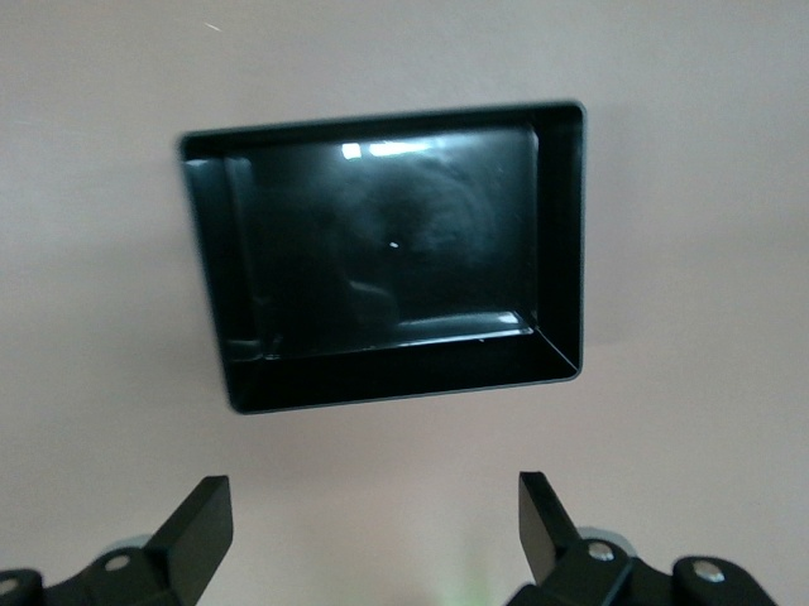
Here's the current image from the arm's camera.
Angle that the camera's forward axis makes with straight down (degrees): 16
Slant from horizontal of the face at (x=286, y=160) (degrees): 5
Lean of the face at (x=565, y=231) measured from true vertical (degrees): 6
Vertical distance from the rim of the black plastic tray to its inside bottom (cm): 8.8
